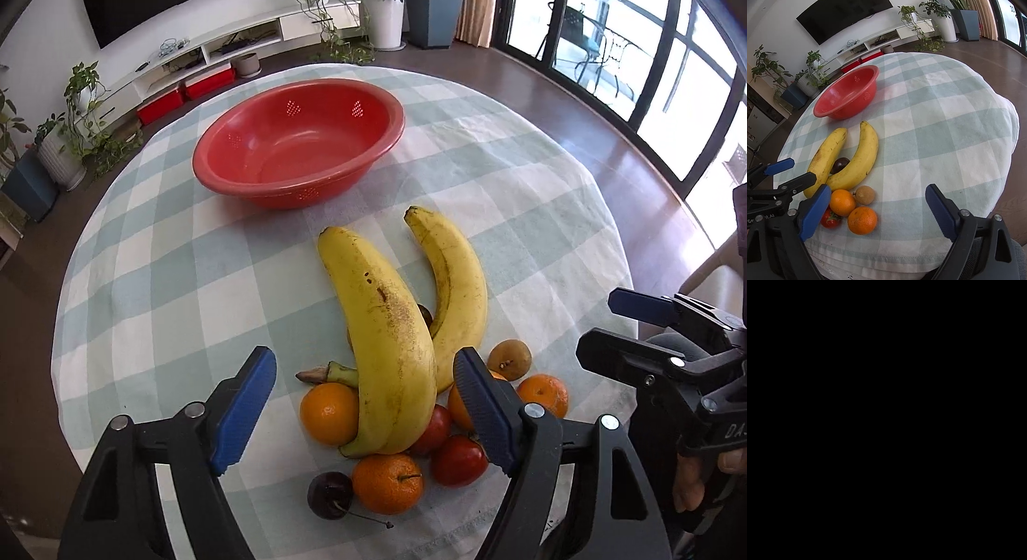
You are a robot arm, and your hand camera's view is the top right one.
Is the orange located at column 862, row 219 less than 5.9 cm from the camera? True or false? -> False
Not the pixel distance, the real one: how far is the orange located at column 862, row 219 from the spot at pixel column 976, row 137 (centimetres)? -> 18.2 cm
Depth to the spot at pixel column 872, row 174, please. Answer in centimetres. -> 19.4 cm
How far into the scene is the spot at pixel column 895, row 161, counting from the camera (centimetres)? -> 19.1 cm
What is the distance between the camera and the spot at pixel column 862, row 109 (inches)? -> 11.7 in
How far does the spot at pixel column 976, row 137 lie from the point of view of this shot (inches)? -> 6.1 in
